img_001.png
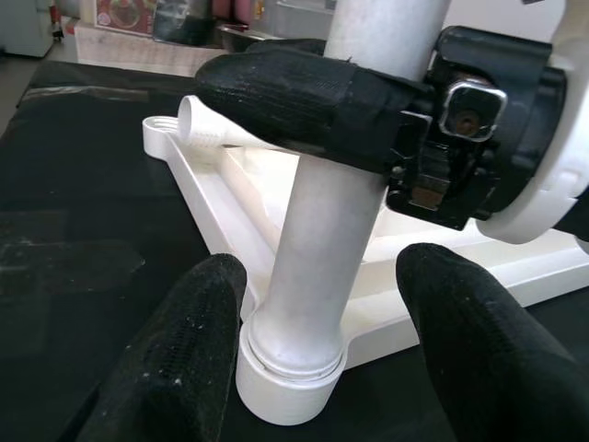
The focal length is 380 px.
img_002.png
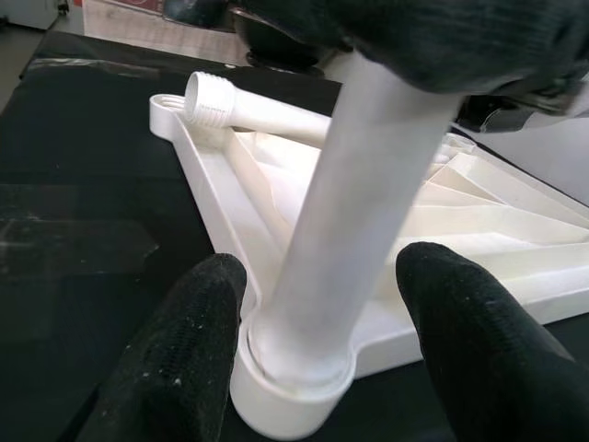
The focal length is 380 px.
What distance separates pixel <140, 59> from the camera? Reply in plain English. In camera coordinates, pixel <140, 59> has a depth of 58.1 cm.
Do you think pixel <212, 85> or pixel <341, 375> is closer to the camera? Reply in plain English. From the camera's viewpoint, the closer of pixel <212, 85> and pixel <341, 375> is pixel <341, 375>.
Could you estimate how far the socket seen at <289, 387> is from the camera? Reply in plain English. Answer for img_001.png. From where the picture was taken, the socket seen at <289, 387> is about 16.7 cm away.
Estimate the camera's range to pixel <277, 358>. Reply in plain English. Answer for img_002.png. Looking through the camera, pixel <277, 358> is about 14.6 cm away.
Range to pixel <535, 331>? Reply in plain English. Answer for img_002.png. Pixel <535, 331> appears at a camera distance of 6.1 cm.
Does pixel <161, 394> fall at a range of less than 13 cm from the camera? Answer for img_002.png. yes
